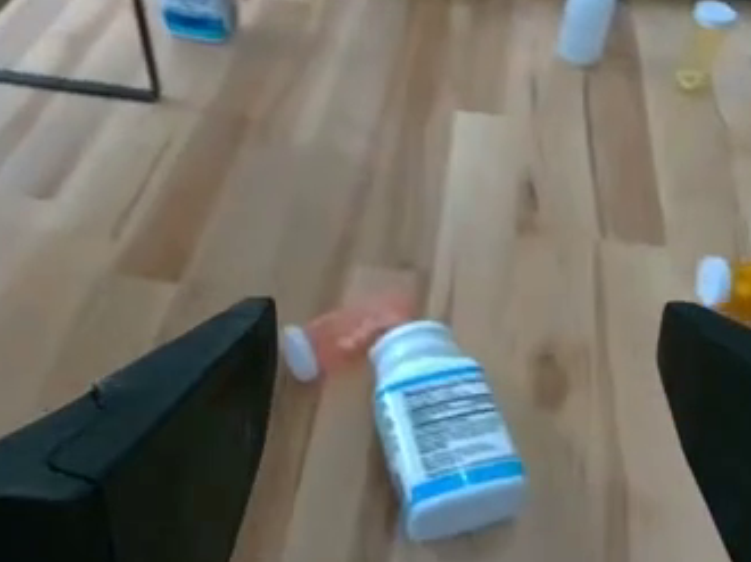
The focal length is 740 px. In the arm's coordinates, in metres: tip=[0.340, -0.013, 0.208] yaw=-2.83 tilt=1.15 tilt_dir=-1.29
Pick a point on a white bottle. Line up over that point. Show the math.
White bottle: at (442, 426)
Where the gripper would land: below the image
Offset right in the image ≈ 0.009 m
Offset up in the image ≈ 0.087 m
Image right, in the arm's axes = (cos(yaw), sin(yaw)) = (cos(-2.83), sin(-2.83)) = (-0.952, -0.307)
Image up, in the arm's axes = (-sin(yaw), cos(yaw)) = (0.307, -0.952)
Move = offset right · image right + offset up · image up = 0.009 · (-0.952, -0.307) + 0.087 · (0.307, -0.952) = (0.018, -0.086) m
Target = tip + move = (0.340, -0.013) + (0.018, -0.086) = (0.358, -0.099) m
Length of the move = √(0.018² + (-0.086)²) = 0.088 m
Lined up before moving (within 0.02 m)? 0.088 ≥ 0.02, so no
